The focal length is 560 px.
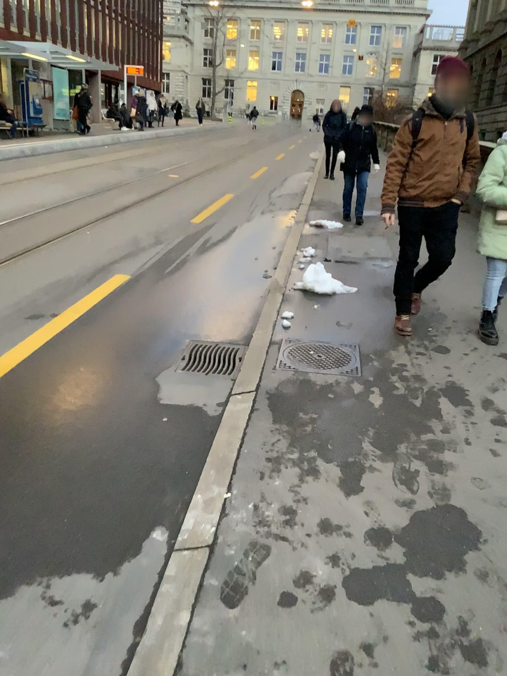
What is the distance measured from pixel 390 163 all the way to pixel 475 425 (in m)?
1.87

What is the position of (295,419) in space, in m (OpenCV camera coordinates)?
(0.22, 0.45, 2.84)

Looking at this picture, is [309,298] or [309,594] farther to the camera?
[309,298]

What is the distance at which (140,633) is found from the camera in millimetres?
1716

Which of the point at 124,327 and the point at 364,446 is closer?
the point at 364,446

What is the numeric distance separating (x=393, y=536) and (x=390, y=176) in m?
2.51

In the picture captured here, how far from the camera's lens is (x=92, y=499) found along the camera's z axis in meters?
2.31

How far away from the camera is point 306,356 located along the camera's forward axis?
360 centimetres

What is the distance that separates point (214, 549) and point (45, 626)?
577mm

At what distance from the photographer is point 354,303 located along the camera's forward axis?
4586 mm

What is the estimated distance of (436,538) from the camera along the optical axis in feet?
6.71

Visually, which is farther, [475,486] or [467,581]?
[475,486]

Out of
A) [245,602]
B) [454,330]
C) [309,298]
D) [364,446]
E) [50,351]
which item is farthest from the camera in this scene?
[309,298]

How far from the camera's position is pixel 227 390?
129 inches

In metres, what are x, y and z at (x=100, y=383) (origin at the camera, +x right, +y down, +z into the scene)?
(-0.89, 0.31, 3.30)

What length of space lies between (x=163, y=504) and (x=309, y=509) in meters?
0.59

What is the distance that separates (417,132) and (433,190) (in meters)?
0.39

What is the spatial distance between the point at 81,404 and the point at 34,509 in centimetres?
88

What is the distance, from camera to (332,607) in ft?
5.72

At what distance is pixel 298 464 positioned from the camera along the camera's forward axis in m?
2.46

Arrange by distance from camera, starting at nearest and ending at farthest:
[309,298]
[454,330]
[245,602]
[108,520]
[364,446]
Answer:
[245,602] < [108,520] < [364,446] < [454,330] < [309,298]

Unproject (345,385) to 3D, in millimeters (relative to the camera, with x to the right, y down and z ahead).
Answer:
(535, 315, 3217)

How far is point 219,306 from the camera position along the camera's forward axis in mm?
4699
